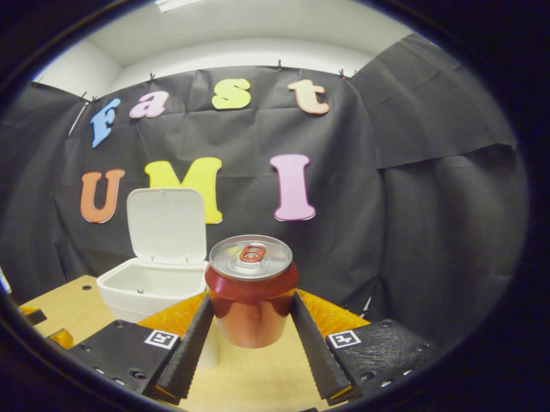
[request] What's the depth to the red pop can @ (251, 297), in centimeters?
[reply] about 9.2 cm
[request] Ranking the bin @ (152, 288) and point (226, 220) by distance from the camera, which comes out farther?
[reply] point (226, 220)
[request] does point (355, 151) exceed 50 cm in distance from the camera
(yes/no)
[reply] yes
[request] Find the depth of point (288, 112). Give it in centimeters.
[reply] about 76.3 cm
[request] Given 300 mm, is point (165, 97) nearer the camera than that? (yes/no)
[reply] no
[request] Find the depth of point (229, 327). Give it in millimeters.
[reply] about 105 mm
